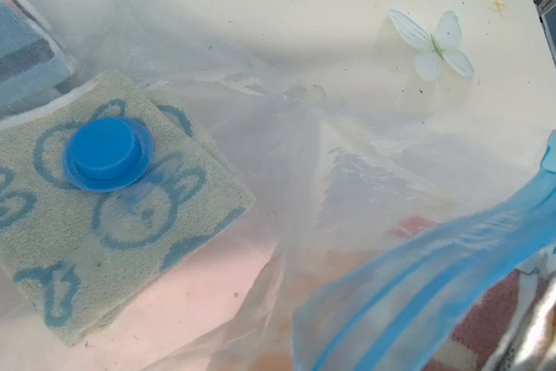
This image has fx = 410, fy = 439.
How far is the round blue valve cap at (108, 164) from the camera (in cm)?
24.9
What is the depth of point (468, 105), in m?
0.470
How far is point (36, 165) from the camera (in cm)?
26.0
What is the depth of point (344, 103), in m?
0.393
